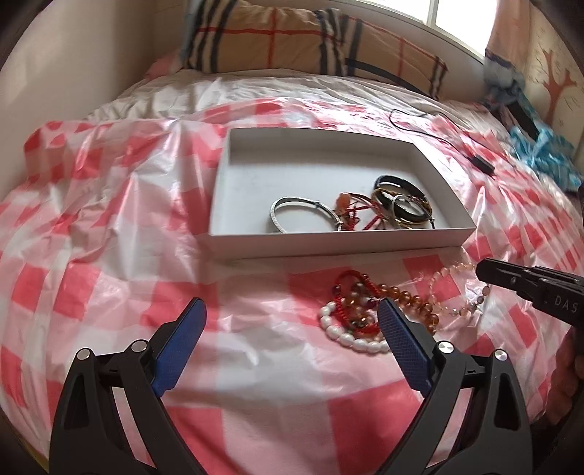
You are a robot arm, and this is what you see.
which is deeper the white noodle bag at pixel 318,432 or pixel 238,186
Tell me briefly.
I don't see a white noodle bag.
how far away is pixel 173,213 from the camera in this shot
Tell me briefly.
I'd say 20.9 cm.
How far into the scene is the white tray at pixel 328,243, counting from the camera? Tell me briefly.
Looks like 18.3 cm.
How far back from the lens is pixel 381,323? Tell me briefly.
It's about 10.4 cm away.
